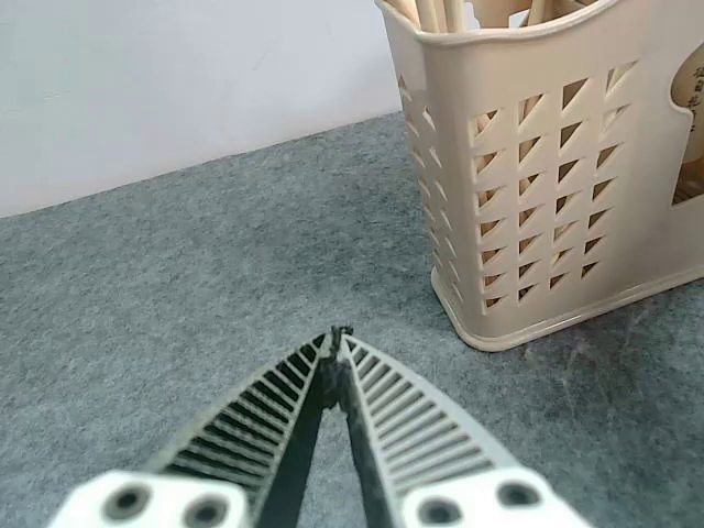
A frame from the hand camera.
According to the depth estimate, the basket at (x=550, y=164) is 18.1 centimeters from the camera.
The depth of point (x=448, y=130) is 16.9 centimeters.
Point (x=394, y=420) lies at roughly 9.5 centimeters from the camera.
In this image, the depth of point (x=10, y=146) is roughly 45.2 centimeters.
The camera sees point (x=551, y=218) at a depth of 20.0 centimeters.
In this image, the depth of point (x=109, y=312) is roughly 34.6 centimeters.
